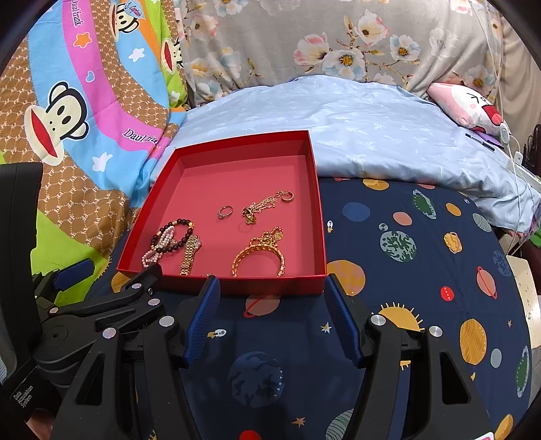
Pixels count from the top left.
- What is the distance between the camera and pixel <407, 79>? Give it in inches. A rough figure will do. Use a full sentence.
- The camera is separated from pixel <407, 79> by 28 inches.
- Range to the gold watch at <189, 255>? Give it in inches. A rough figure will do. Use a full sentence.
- The gold watch at <189, 255> sits 10 inches from the camera.
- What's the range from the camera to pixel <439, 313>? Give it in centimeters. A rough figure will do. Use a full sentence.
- Pixel <439, 313> has a depth from the camera of 15 centimeters.
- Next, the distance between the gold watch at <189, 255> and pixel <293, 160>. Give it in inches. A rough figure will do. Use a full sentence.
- A straight line from the gold watch at <189, 255> to pixel <293, 160> would be 9 inches long.
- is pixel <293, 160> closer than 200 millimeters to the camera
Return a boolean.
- false
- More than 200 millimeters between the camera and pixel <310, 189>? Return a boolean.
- true
